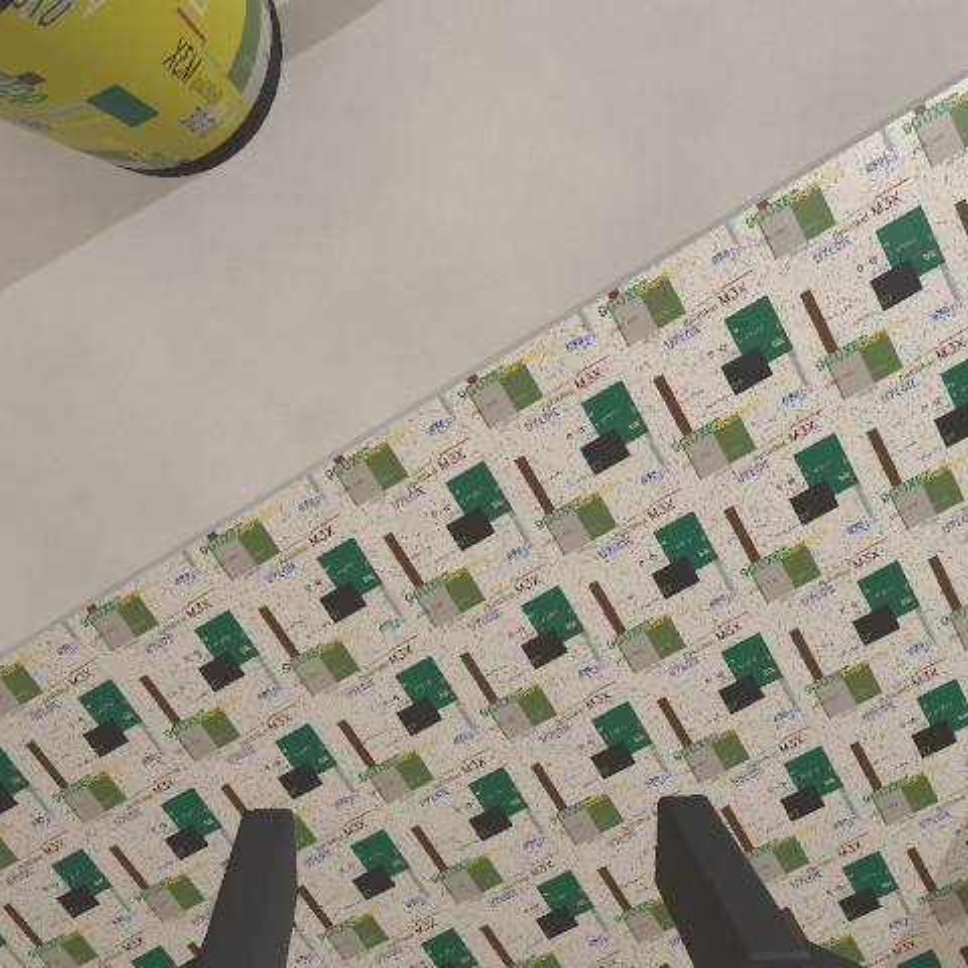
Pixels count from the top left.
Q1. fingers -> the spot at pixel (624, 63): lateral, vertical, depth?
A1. 4.0 cm to the right, 13.6 cm up and 8.9 cm forward to reach the spot at pixel (624, 63).

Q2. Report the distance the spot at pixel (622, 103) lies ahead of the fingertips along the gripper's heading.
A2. 9.0 cm from the fingertips.

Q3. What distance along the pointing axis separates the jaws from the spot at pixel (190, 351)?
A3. Around 9.4 cm to go.

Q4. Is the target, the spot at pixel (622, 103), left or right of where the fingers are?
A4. I'd say right.

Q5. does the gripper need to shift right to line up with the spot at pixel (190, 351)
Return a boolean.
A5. False

